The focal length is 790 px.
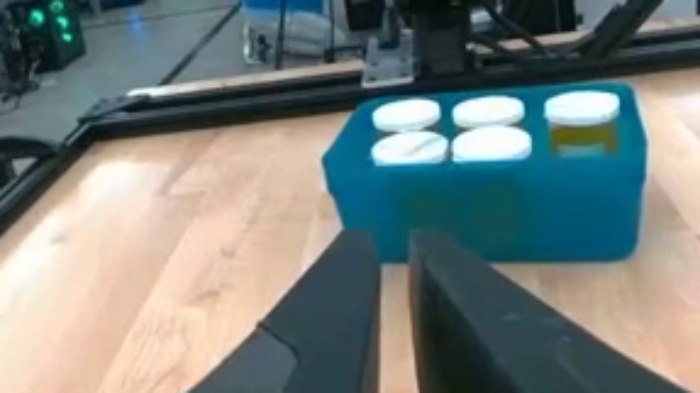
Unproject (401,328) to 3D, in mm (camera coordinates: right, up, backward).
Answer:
(26, -68, -424)

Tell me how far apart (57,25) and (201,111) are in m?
4.413

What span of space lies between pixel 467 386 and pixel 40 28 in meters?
5.116

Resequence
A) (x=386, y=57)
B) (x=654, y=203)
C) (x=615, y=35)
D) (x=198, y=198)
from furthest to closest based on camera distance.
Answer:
1. (x=386, y=57)
2. (x=615, y=35)
3. (x=198, y=198)
4. (x=654, y=203)

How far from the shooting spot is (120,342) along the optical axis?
17.72 inches

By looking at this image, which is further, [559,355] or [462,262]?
[462,262]

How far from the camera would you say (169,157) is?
2.342 feet

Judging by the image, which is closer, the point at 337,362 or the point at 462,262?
the point at 337,362

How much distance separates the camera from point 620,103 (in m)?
0.495

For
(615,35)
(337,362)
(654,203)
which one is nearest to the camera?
(337,362)

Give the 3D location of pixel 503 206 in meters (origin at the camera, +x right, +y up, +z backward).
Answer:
(0.085, -0.005, -0.446)

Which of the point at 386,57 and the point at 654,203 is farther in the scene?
the point at 386,57

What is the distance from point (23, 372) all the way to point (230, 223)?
0.592 feet

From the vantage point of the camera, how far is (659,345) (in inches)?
14.93

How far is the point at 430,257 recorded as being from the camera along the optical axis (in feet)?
0.316

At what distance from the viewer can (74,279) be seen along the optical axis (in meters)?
0.527

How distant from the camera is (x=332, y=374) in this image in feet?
0.223

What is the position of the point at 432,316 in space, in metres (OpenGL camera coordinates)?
(0.009, -0.013, -0.091)

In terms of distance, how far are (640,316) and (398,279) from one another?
134 mm

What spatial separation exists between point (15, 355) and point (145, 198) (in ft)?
0.676

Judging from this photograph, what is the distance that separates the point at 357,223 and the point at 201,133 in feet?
1.111

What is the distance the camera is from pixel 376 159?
462mm

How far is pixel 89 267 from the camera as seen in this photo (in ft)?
1.779
